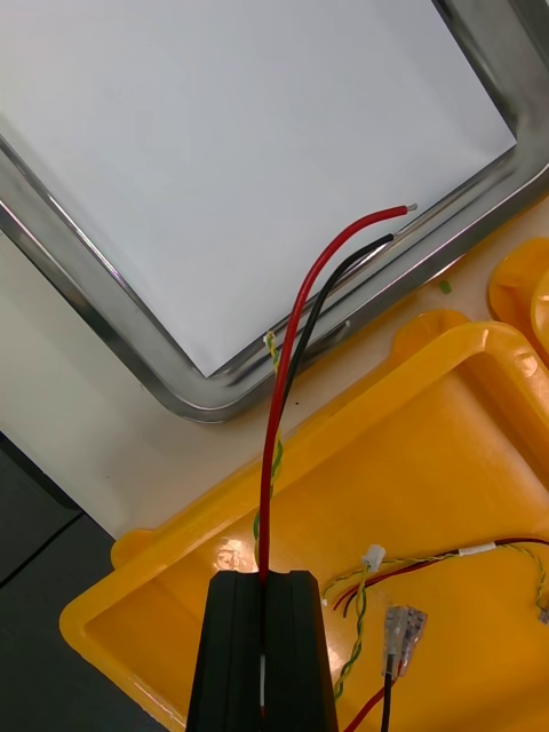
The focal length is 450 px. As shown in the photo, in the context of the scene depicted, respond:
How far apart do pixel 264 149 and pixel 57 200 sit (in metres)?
0.12

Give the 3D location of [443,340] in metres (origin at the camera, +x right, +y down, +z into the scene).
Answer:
(0.078, -0.011, 0.197)

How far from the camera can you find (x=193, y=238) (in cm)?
25.4

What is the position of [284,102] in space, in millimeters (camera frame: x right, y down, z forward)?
(10, -135, 230)

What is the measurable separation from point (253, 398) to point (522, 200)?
0.544 feet

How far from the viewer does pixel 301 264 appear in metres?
0.25

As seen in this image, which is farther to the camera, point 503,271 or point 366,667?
point 366,667

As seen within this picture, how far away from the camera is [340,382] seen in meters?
0.28

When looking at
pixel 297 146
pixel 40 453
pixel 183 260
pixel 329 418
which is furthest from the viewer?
pixel 40 453

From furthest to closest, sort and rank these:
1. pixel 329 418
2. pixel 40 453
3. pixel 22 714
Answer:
pixel 22 714, pixel 40 453, pixel 329 418

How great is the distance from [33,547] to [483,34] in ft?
2.26

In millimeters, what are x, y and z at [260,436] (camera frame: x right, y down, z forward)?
(-3, 46, 294)

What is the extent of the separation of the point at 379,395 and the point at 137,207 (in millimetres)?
166

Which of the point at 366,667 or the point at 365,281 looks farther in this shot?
the point at 366,667

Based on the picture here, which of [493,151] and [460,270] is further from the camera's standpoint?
[460,270]

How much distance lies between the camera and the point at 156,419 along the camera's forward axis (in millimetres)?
297

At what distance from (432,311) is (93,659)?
288mm

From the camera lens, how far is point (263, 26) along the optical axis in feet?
0.72

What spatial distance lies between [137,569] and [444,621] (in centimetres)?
22.7

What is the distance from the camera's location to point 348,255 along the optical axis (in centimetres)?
25.0

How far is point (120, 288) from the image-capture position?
0.26m

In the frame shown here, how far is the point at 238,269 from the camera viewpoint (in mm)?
257

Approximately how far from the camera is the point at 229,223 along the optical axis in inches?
9.85
